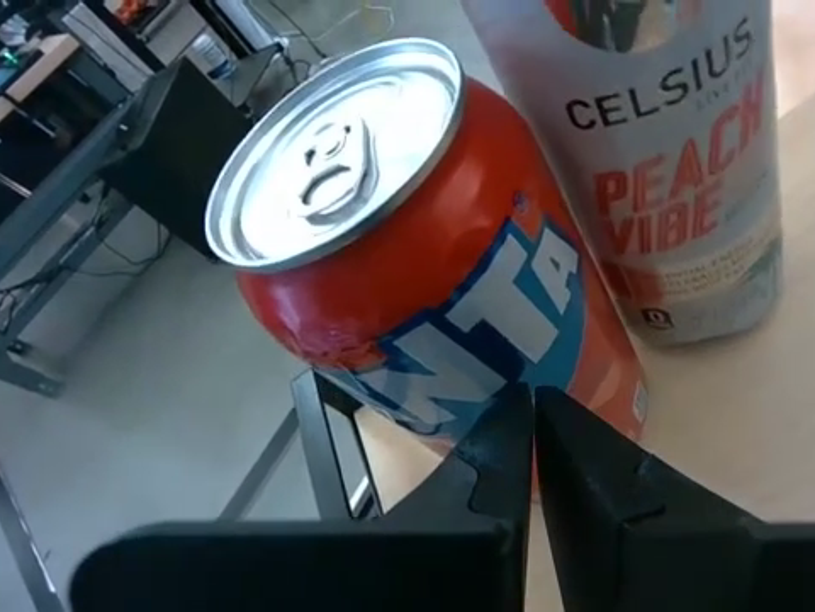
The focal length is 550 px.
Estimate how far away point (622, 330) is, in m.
0.142
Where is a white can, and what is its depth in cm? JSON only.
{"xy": [637, 77], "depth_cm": 9.7}
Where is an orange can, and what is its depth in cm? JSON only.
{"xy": [393, 228], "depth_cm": 8.4}
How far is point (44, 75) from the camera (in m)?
1.945
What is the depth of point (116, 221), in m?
2.456
